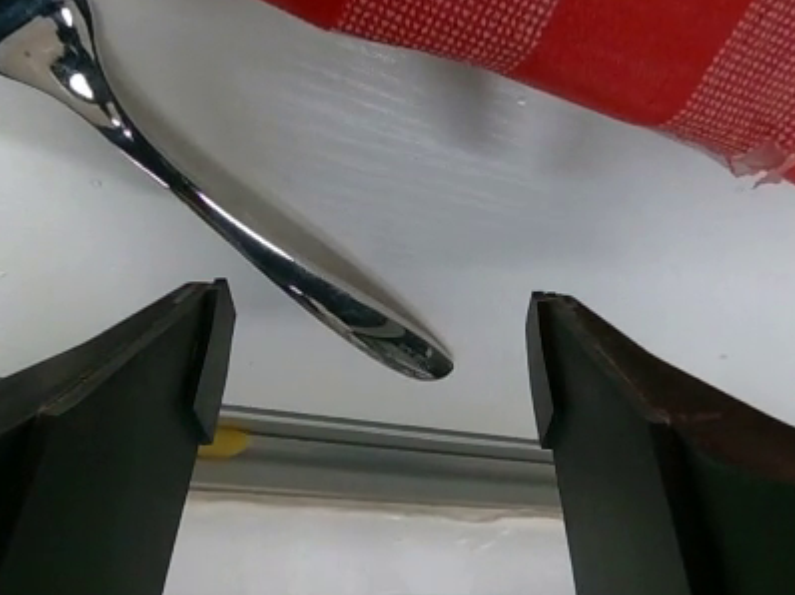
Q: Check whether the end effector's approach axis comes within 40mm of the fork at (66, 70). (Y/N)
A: N
